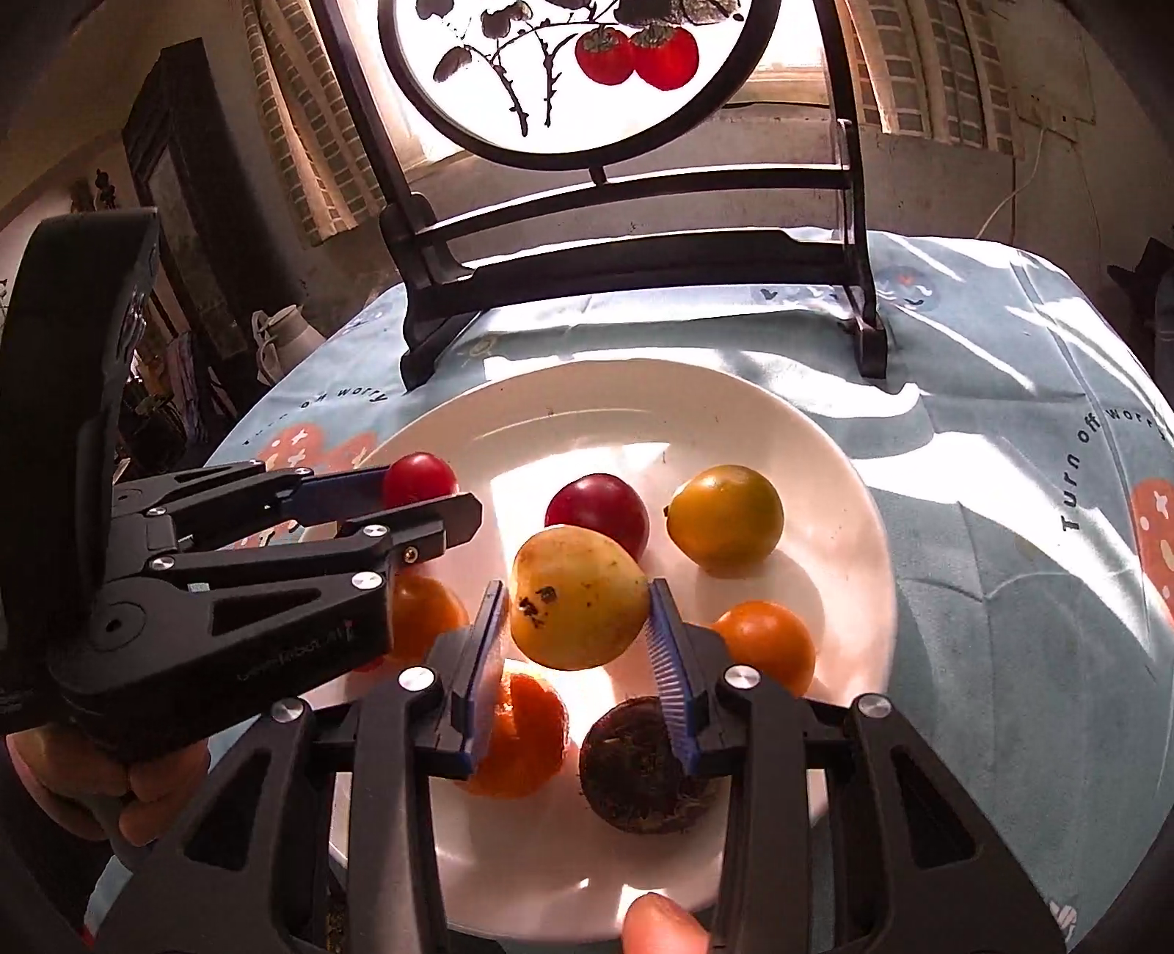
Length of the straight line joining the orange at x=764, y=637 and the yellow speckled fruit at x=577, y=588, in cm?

Looks like 5.4cm.

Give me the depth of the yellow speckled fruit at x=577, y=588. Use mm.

That's 101mm.

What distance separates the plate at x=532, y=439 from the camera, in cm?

Roughly 24.6cm from the viewpoint.

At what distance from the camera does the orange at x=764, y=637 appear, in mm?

I'd estimate 109mm.

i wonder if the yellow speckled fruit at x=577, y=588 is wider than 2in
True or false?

False.

